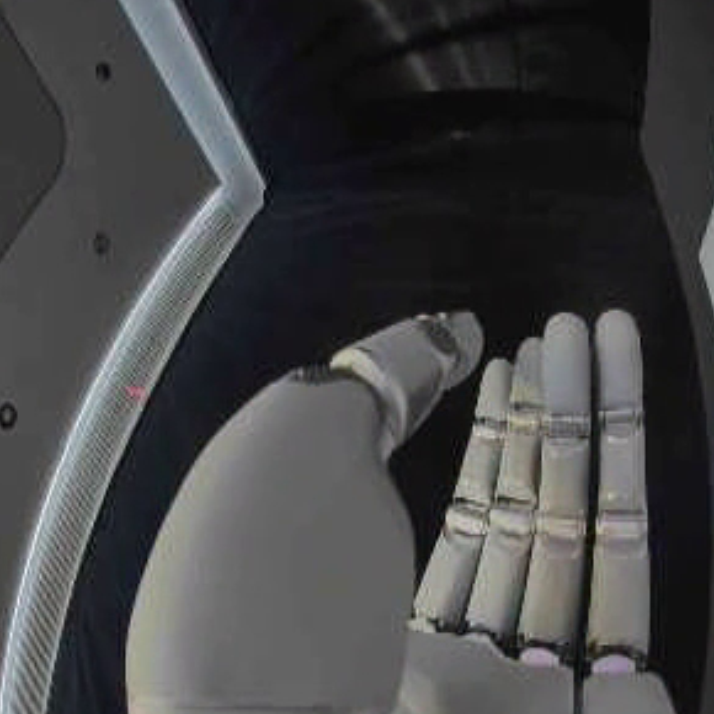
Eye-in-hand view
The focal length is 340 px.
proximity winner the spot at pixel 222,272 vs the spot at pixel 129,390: The spot at pixel 129,390.
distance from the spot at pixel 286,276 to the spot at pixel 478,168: 2.6 feet.
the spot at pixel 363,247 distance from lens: 3.8 feet.
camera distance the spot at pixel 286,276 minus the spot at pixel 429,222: 0.6 feet.
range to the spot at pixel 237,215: 5.6 feet.
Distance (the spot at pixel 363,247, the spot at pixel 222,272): 2.6 feet.
